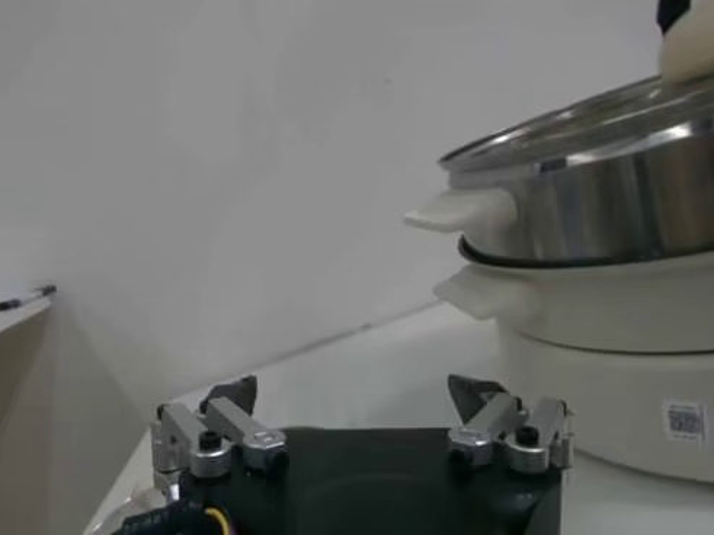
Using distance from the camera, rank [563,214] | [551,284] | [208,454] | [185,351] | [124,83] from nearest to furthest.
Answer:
[208,454]
[563,214]
[551,284]
[124,83]
[185,351]

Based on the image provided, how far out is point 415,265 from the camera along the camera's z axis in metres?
0.705

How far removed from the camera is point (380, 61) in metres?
0.637

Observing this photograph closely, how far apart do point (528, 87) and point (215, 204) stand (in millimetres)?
457

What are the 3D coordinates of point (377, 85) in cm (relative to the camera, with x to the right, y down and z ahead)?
(2.6, -24.4, 64.4)

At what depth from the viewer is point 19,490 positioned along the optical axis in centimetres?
71.9

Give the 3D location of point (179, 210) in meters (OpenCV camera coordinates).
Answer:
(-0.248, -0.080, 0.653)

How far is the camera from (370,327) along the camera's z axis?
0.712 meters

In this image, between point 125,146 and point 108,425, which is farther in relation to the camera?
point 108,425

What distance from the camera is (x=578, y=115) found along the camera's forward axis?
455 millimetres

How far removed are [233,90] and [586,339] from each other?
0.530 m

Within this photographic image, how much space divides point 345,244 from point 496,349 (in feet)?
0.856

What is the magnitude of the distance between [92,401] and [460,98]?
0.698 meters

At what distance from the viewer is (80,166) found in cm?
62.7

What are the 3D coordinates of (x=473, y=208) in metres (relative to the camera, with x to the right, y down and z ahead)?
(0.068, -0.035, 0.288)

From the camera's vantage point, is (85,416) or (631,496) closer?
(631,496)

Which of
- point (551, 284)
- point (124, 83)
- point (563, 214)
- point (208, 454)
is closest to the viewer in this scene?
point (208, 454)

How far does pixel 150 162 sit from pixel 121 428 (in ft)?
1.345

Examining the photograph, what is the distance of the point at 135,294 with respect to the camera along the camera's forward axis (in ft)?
2.206

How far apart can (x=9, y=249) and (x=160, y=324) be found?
23.4 cm

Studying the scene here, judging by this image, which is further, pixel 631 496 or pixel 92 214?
pixel 92 214

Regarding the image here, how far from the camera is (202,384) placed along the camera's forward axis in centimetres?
71.3

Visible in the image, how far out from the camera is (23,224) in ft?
2.084
